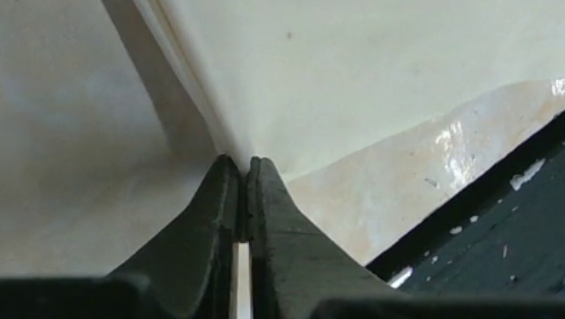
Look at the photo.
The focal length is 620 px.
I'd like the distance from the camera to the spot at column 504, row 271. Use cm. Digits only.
23.3
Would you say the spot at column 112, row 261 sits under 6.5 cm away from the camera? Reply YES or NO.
NO
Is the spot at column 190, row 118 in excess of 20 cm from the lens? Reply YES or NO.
NO
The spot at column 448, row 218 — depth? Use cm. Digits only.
21.1
